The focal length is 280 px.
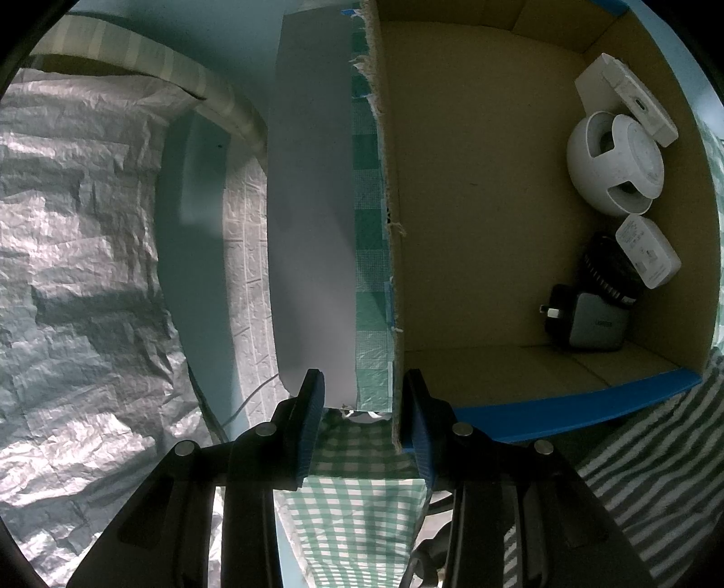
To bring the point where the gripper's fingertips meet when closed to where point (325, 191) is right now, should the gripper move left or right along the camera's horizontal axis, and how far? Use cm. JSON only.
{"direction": "left", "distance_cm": 2.5}

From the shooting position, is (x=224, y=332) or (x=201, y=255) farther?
(x=224, y=332)

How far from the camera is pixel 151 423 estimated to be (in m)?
0.206

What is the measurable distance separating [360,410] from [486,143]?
0.760 ft

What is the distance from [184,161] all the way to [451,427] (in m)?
0.500

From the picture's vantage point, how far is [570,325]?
5.82 inches

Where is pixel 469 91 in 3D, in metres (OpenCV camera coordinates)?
(0.085, -0.167, 0.154)

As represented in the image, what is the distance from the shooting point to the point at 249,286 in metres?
0.585

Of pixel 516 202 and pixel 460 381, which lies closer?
pixel 460 381

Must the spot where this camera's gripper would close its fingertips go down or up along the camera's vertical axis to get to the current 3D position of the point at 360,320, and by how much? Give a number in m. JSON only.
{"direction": "up", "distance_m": 0.025}

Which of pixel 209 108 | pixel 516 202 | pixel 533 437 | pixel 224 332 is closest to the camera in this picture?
pixel 533 437

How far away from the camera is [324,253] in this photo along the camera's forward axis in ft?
0.649

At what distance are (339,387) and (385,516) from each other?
72.2cm

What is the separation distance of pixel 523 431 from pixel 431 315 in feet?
0.366

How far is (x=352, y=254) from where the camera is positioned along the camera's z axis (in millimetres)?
195

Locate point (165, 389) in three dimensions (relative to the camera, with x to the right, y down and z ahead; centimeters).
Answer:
(-20.8, 8.9, 23.3)

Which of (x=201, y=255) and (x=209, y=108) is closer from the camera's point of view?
(x=209, y=108)

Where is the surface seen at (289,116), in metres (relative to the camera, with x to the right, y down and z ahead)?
(-0.057, -0.152, 0.179)

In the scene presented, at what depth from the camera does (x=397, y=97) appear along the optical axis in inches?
6.44

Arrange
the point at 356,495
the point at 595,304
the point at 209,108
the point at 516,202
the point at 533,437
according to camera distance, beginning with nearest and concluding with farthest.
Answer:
the point at 533,437 → the point at 595,304 → the point at 516,202 → the point at 209,108 → the point at 356,495

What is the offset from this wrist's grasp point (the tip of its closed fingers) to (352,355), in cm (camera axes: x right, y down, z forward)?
(-0.6, 0.3, 7.9)

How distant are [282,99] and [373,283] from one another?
6.82 inches

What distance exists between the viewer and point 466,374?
0.149 meters

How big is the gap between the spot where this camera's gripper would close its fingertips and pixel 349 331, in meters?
0.078

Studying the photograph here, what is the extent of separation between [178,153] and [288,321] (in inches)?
14.41

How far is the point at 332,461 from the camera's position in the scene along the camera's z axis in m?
0.678

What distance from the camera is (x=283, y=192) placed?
0.632ft
